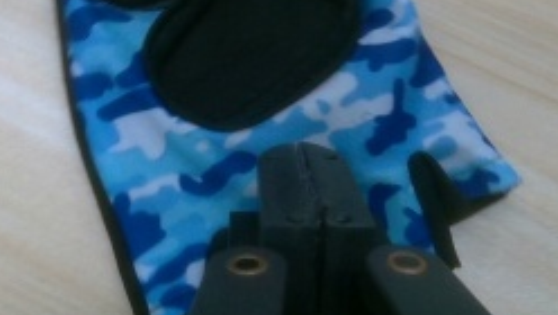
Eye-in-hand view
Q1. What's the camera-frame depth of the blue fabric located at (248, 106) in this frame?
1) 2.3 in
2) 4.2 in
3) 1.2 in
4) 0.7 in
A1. 2

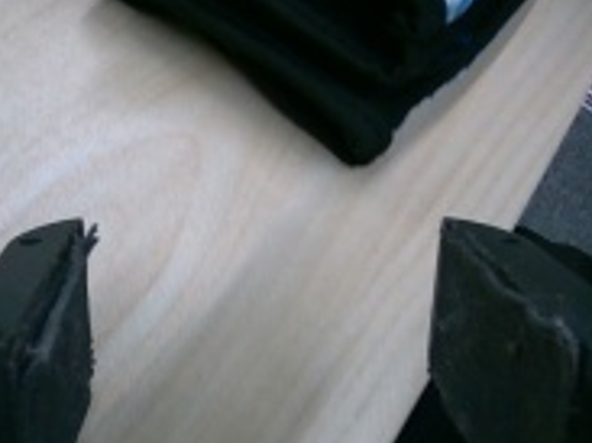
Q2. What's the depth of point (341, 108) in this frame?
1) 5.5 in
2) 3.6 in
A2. 1

